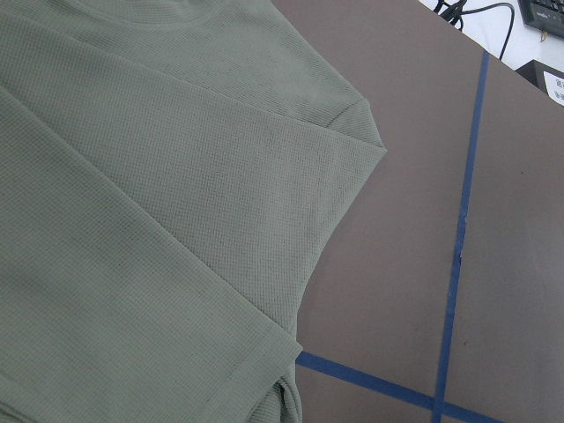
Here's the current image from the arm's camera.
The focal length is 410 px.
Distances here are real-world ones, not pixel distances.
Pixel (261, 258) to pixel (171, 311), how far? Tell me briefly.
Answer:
Pixel (261, 258) and pixel (171, 311) sit about 72 millimetres from each other.
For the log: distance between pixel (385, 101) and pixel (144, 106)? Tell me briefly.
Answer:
distance from pixel (385, 101) to pixel (144, 106) is roughly 225 millimetres
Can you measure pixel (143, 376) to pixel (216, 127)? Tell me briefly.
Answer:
From pixel (143, 376) to pixel (216, 127) it is 178 millimetres.
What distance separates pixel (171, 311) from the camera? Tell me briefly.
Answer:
Pixel (171, 311) is at a depth of 259 millimetres.
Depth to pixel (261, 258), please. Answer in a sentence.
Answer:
Seen from the camera, pixel (261, 258) lies at a depth of 294 millimetres.
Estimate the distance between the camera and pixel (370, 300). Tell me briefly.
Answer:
In camera coordinates, pixel (370, 300) has a depth of 330 millimetres.
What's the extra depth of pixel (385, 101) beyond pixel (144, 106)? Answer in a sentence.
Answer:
Along the optical axis, pixel (385, 101) lies beyond pixel (144, 106) by 106 millimetres.
